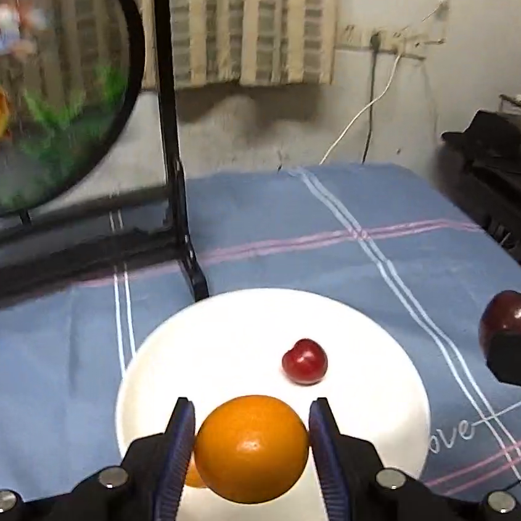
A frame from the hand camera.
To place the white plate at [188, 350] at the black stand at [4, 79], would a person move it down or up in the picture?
up

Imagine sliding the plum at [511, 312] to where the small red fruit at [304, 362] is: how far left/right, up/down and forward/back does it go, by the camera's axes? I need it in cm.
4.1 left, 4.3 down, 21.0 forward

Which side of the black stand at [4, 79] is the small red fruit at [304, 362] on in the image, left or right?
right

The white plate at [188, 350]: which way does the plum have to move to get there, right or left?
left

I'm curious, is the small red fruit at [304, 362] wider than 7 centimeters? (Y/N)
N

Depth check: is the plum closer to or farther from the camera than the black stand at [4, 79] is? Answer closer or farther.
closer

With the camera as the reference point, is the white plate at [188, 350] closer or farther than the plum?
farther

